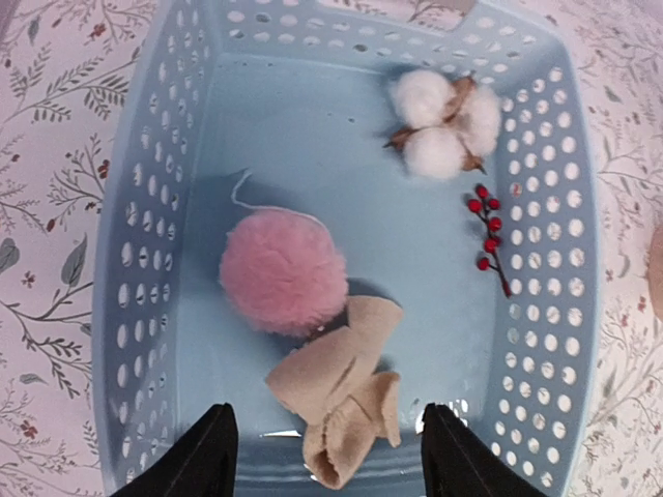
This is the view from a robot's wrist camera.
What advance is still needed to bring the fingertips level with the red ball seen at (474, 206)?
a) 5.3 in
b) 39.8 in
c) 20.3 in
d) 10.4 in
a
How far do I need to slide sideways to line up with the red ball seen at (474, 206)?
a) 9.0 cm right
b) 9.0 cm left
a
